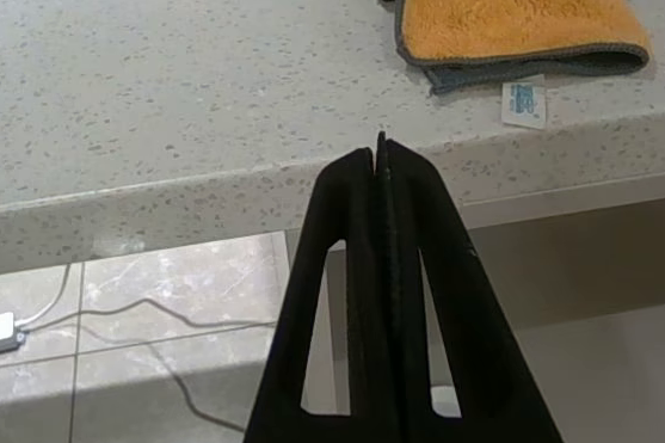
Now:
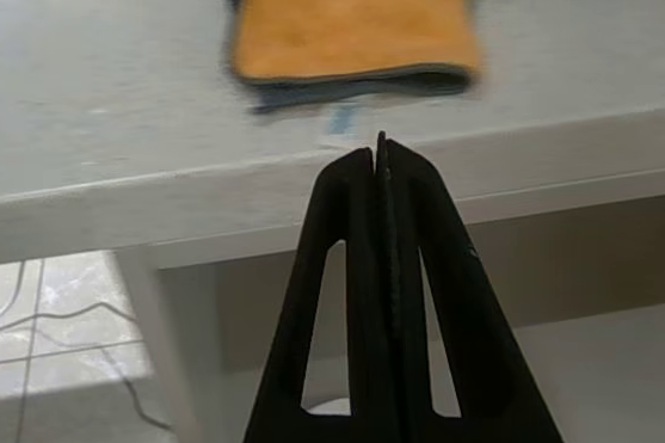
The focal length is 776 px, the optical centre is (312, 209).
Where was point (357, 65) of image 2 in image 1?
[527, 45]
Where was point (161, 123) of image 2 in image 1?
[335, 104]
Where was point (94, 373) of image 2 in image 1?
[143, 369]
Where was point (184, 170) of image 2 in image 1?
hidden
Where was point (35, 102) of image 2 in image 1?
[199, 84]
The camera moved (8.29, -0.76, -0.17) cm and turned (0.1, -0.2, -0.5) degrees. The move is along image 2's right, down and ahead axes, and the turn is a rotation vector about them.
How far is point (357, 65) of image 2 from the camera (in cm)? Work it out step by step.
Match in image 1: (527, 45)
Lens distortion: small
Corrected for the turn = (527, 45) rotated by (-0.1, 0.2, 0.5) degrees = (531, 48)
Shift in x = 531 − 357 = 174 px
Pixels from centre = 531 − 312 = 219 px
Depth = (focal length × move right − pixels from centre × move ahead) ÷ shift = (776 × 8.29 − 219 × (-0.17)) ÷ 174 = (6433.04 − (-37.23)) ÷ 174 = 6470.27 ÷ 174 = 37.2 cm
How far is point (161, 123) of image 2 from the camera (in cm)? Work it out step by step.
Match in image 1: (335, 104)
Lens distortion: small
Corrected for the turn = (335, 104) rotated by (-0.1, 0.2, 0.5) degrees = (339, 106)
Shift in x = 339 − 161 = 178 px
Pixels from centre = 339 − 312 = 27 px
Depth = (focal length × move right − pixels from centre × move ahead) ÷ shift = (776 × 8.29 − 27 × (-0.17)) ÷ 178 = (6433.04 − (-4.59)) ÷ 178 = 6437.63 ÷ 178 = 36.2 cm
